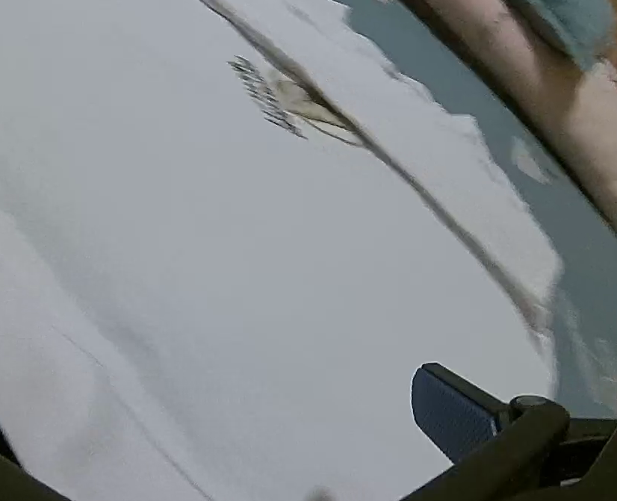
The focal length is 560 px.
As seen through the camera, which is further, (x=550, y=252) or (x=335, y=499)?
(x=550, y=252)

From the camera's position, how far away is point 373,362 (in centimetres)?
23.6

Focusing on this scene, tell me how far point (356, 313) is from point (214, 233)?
0.07 metres

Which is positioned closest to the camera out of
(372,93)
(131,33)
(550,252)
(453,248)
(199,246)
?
(199,246)

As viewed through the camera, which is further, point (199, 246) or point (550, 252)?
point (550, 252)

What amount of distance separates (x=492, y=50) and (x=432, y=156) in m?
0.55

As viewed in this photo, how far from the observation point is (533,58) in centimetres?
84.6

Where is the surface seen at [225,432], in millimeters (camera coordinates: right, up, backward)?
(-25, -58, -168)

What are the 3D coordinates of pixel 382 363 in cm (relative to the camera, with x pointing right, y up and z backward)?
(3.3, -4.9, -23.9)

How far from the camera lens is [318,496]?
0.17m

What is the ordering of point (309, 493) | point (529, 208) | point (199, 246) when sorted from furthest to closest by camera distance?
point (529, 208) → point (199, 246) → point (309, 493)

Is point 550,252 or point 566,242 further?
point 566,242

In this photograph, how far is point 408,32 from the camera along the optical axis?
0.75 m

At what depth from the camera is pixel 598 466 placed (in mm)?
68

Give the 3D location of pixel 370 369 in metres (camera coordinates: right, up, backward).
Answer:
(0.027, -0.050, -0.231)

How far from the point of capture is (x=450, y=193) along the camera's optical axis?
39.9 centimetres

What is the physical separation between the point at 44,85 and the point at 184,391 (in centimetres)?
14.0

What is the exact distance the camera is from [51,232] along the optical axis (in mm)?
169

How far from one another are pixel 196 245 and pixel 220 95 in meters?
0.12

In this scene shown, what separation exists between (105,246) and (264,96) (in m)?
0.17

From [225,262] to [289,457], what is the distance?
0.08m

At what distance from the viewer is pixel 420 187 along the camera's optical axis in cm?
37.2

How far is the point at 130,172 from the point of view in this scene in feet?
0.69
